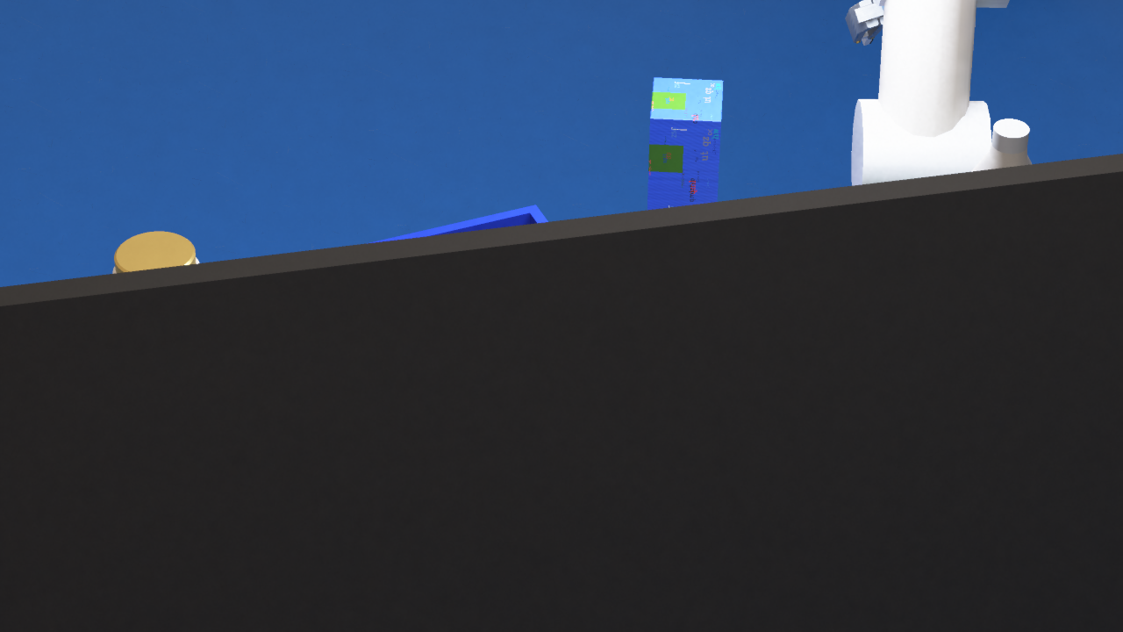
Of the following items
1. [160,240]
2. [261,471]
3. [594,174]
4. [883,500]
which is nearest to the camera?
[261,471]

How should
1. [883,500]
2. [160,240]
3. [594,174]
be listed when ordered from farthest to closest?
[594,174]
[160,240]
[883,500]

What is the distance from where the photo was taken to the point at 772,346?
168.5 cm

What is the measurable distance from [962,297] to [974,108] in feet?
2.255

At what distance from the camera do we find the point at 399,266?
158.2 cm

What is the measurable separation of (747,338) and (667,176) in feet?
2.367

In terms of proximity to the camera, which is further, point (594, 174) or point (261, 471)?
point (594, 174)

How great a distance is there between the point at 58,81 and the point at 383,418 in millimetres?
2735

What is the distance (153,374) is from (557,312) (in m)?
0.257

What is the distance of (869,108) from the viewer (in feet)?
7.703

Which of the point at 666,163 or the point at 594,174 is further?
the point at 594,174

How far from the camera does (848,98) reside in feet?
13.841

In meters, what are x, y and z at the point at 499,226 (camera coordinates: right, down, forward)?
(-0.057, -0.084, 2.378)

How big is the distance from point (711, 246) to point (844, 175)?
8.010 feet

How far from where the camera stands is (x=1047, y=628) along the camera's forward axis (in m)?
1.903

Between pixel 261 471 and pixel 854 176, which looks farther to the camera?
pixel 854 176

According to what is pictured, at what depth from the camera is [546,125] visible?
414.8 cm

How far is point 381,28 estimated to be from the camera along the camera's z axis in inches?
173.00

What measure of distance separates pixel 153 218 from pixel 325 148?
1.048 ft

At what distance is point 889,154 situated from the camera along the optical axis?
2.326m

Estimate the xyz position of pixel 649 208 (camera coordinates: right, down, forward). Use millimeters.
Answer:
(83, -101, 2405)

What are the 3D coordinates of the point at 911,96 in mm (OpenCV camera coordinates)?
(316, -198, 2316)

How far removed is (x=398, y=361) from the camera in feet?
5.331
